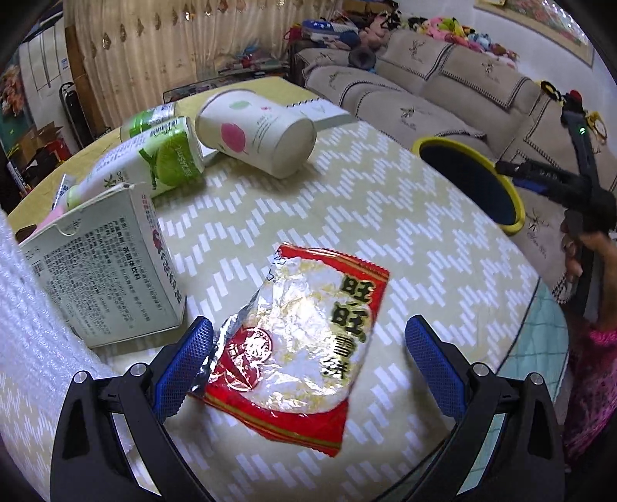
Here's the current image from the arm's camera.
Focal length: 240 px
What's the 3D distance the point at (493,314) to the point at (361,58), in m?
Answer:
2.179 metres
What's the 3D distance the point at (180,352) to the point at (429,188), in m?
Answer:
0.227 metres
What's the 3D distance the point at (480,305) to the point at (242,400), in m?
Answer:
0.159 metres
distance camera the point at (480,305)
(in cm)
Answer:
13.0 centimetres
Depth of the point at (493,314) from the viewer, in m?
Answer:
0.126 metres
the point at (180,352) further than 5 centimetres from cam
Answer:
yes
